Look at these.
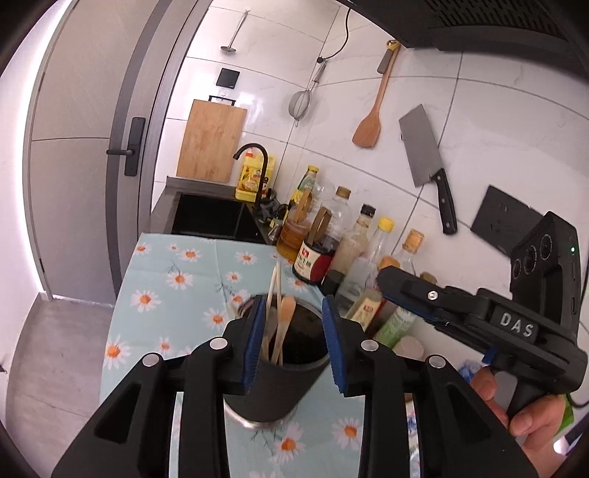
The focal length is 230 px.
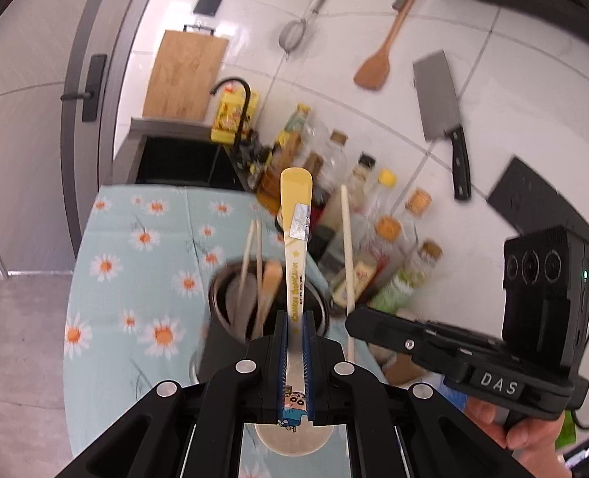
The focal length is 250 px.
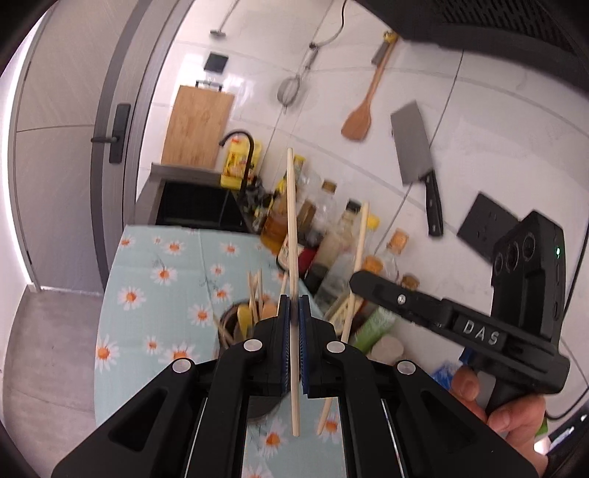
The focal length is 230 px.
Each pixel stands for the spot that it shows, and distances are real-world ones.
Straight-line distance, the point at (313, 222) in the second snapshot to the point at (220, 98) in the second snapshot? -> 27.4 in
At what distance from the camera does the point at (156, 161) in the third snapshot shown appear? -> 33.0 in
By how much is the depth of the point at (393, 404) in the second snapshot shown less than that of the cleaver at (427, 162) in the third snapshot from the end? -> 12.4 in
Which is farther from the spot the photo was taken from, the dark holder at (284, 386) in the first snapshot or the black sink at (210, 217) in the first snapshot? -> the black sink
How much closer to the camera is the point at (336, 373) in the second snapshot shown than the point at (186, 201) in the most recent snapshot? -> 33.3 in
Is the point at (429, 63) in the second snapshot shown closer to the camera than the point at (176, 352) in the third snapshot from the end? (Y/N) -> N
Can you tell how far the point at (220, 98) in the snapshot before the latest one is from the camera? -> 34.0 in
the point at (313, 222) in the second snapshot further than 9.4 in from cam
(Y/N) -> Y
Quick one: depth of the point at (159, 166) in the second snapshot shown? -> 33.9 in
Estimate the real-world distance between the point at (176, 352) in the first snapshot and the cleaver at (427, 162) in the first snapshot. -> 22.3 in
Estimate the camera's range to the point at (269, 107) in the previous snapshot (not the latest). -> 36.4 in
